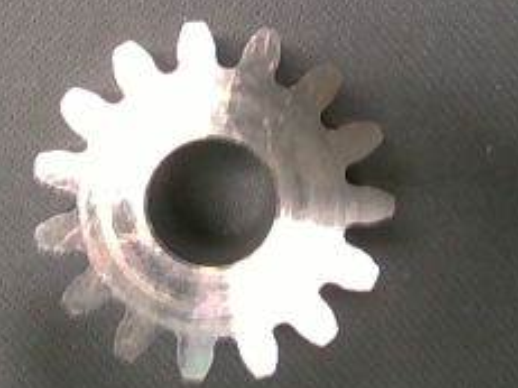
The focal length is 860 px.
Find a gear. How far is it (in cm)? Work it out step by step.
Position in the image: (202, 102)
Edge pixels: (77, 201), (393, 201)
Size in the image = 393 − 77 = 316 px
Physical size ≈ 4.0 cm
Depth = focal length × physical size ÷ size in the image = 860 × 4.0 ÷ 316 = 10.9 cm
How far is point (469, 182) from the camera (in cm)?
12.4
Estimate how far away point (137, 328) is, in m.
0.11
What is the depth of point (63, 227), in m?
0.11
